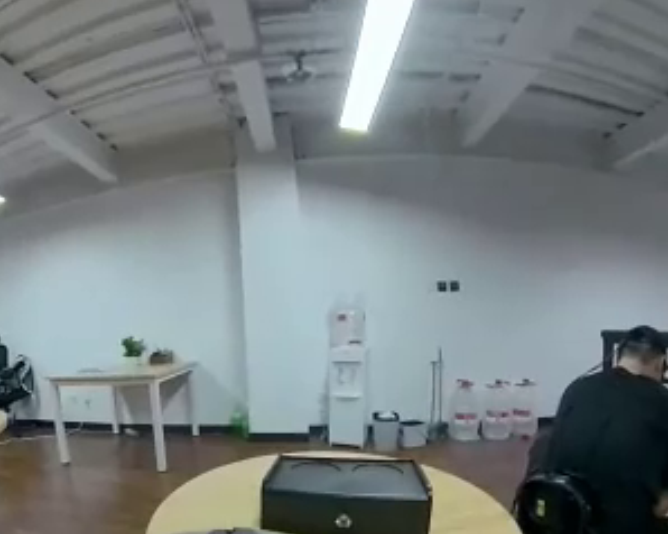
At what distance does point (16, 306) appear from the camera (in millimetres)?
2848

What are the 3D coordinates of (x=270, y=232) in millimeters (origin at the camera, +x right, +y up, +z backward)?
(-550, 317, -3041)

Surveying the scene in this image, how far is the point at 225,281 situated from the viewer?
3127mm

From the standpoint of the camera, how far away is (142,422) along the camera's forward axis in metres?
2.750

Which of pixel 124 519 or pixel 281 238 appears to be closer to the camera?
pixel 124 519

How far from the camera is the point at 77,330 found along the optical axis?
2877mm

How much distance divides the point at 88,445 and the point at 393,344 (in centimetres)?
302.2

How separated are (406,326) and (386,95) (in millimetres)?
2024

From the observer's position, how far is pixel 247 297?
291.8 centimetres

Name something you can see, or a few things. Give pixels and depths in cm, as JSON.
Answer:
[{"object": "box", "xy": [346, 496], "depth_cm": 39.6}]

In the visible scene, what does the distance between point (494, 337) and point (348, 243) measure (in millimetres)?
1609

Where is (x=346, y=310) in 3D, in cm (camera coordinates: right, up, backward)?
(10.9, -36.1, -291.5)

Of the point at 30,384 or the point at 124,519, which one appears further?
the point at 30,384

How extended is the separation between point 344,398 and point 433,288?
51.45 inches

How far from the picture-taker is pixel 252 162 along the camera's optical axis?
315.7cm

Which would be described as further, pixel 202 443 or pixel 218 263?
pixel 218 263

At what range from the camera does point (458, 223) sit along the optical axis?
3.372 meters

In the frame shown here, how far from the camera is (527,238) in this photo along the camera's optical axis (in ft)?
11.130
